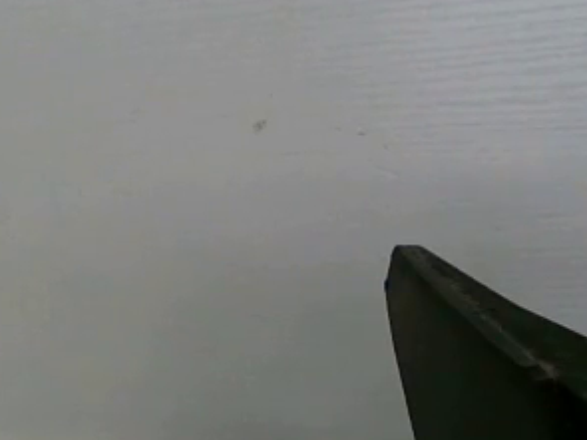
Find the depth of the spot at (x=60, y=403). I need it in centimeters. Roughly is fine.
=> 32
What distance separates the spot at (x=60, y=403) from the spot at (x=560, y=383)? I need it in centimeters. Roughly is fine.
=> 27
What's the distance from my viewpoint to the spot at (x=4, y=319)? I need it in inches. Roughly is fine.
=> 13
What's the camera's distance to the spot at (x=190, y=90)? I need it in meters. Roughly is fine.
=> 0.30
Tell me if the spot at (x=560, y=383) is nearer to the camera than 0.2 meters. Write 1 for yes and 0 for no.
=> 1
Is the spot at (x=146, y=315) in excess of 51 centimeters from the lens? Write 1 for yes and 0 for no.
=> 0
